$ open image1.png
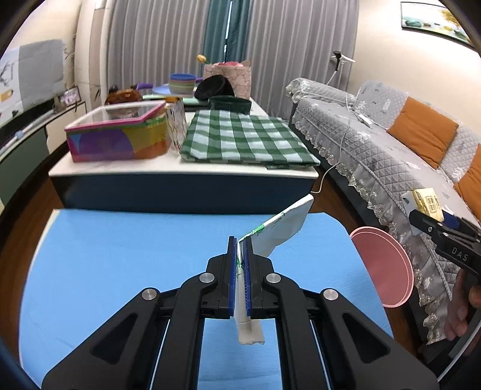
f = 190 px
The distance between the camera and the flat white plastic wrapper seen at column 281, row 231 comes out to 5.7 inches.
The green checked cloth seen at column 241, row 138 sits 15.5 inches from the camera.
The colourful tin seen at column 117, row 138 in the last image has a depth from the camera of 10.5 inches.
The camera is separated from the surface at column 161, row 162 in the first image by 11.9 inches.
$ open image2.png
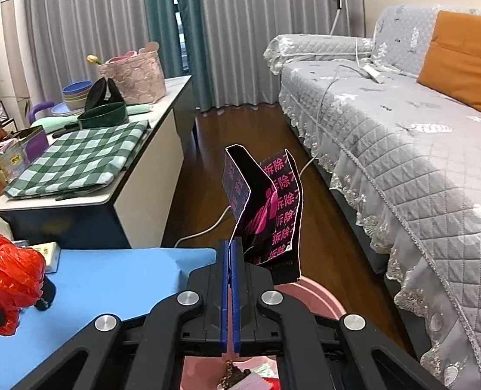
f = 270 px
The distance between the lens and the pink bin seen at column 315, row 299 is 14.2 inches.
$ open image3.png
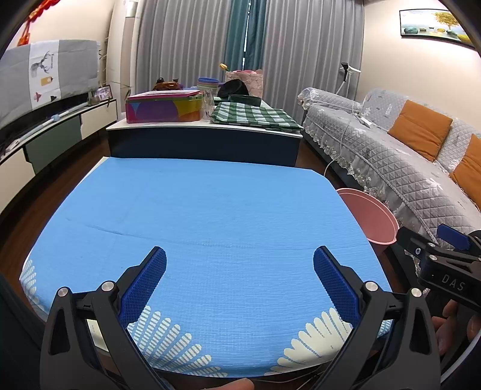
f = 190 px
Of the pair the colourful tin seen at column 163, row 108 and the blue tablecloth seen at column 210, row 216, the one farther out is the colourful tin.
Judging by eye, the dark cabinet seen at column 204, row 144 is 18.8 inches from the camera.
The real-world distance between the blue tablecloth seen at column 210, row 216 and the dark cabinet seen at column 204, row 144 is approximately 9.2 inches.
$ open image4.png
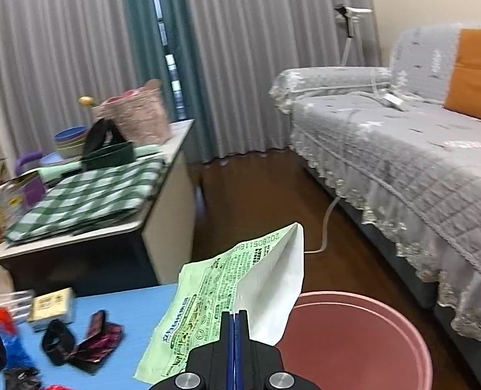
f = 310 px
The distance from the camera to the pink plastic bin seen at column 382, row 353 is 13.7 inches.
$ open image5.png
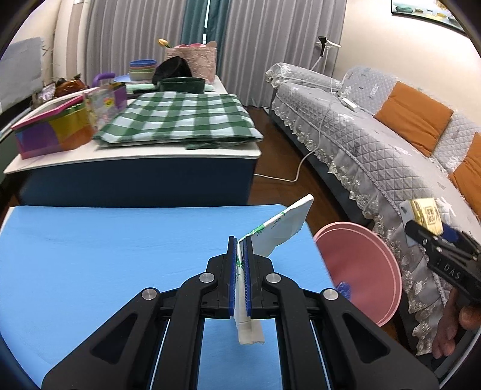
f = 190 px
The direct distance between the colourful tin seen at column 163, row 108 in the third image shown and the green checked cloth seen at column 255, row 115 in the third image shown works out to 11.6 inches.
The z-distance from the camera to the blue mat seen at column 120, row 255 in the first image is 10.0 inches.
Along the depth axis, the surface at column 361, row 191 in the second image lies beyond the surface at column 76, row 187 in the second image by 10.6 inches.
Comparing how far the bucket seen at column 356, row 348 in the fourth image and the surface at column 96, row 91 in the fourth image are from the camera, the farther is the surface at column 96, row 91 in the fourth image.
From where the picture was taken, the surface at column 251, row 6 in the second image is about 64.8 inches away.
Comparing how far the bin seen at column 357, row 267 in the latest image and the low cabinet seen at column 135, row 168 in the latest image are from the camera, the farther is the bin.
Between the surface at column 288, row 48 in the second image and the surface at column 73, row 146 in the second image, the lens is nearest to the surface at column 73, row 146 in the second image.
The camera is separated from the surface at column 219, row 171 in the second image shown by 48.2 inches.
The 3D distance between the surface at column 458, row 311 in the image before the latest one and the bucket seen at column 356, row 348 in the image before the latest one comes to 9.1 inches.
